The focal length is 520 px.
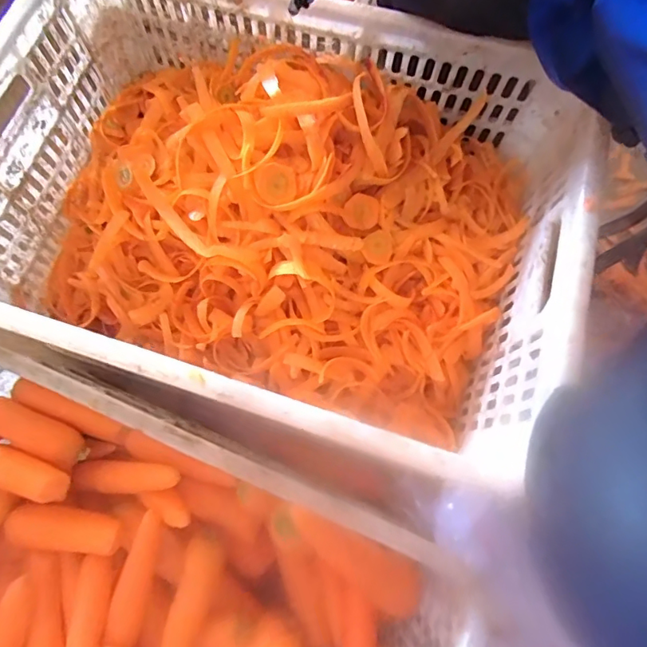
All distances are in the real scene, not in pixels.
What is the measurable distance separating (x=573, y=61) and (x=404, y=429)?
425mm

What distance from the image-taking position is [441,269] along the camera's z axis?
59.5cm

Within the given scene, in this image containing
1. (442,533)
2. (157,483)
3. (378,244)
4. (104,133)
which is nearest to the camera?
(442,533)

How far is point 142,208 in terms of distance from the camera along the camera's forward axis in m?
0.620

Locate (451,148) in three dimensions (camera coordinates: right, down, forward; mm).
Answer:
(151, -208, 595)

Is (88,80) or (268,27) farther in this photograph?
(88,80)

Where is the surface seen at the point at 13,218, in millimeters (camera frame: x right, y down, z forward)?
(-374, -127, 590)

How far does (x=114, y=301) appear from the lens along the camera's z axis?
2.152ft

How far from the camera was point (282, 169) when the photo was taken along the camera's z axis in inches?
21.66

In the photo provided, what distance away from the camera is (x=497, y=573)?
1.531ft

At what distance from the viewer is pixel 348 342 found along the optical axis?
2.013ft

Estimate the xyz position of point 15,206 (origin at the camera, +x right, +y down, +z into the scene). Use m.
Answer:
(-0.370, -0.142, 0.586)

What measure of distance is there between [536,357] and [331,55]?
1.270ft

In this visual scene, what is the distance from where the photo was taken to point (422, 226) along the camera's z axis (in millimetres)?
587

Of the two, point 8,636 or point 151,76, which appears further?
point 151,76

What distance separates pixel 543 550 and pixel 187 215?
47.8cm

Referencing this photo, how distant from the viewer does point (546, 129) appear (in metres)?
0.571

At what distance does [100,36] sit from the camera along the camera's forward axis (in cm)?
61.4

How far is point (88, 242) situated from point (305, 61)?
387mm

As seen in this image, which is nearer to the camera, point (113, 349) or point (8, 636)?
point (113, 349)

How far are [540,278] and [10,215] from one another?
0.590 m

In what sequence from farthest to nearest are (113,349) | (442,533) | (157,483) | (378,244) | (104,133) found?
(104,133)
(378,244)
(157,483)
(442,533)
(113,349)

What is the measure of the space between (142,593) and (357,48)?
2.025ft
